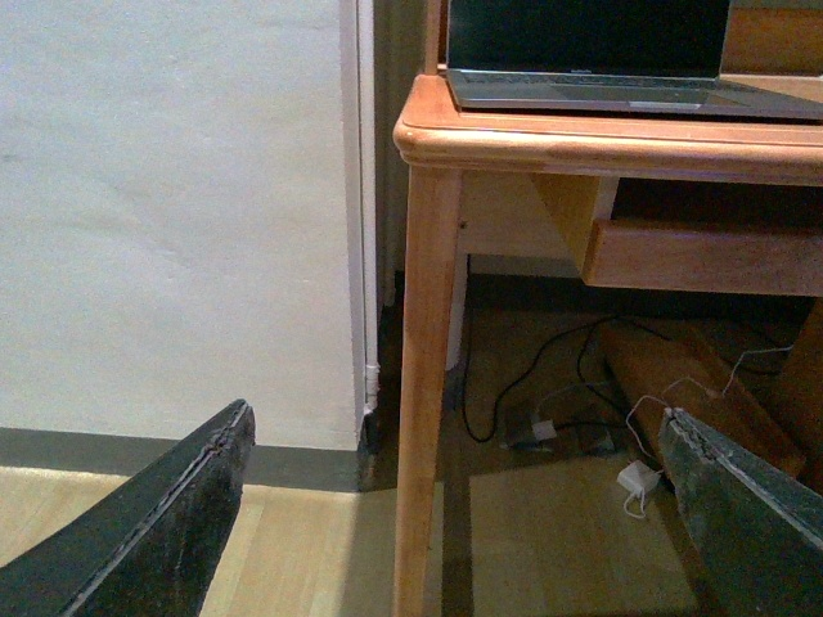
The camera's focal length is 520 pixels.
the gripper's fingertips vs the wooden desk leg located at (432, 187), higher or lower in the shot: Lower.
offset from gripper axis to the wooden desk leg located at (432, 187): Right 1cm / down 3cm.
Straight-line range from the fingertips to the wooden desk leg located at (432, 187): 28cm.
